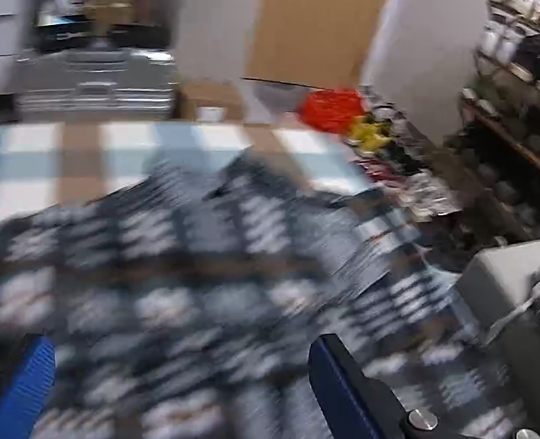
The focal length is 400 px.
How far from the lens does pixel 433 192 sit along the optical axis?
1.36 metres

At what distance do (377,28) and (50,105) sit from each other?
1.90m

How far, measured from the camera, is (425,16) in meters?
1.90

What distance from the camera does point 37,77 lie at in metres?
1.02

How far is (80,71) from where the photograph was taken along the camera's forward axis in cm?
105.9

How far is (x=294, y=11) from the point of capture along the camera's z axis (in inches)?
77.04

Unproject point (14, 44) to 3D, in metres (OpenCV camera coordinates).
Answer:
(-0.869, -0.648, 1.133)

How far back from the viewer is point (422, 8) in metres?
1.91

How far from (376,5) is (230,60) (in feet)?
3.92

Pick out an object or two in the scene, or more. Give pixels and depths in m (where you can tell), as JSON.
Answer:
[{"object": "silver suitcase", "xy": [94, 83], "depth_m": 1.100}, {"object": "plaid garment", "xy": [181, 298]}]

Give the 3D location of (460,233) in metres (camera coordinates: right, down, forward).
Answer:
(0.639, 0.039, 1.238)

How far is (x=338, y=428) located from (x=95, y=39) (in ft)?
4.04

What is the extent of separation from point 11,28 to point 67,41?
34.9 centimetres

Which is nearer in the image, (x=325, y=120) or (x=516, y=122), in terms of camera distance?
(x=516, y=122)

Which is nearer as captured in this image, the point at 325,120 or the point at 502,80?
the point at 502,80

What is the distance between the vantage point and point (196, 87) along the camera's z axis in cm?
134.0

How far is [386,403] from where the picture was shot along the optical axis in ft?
0.27
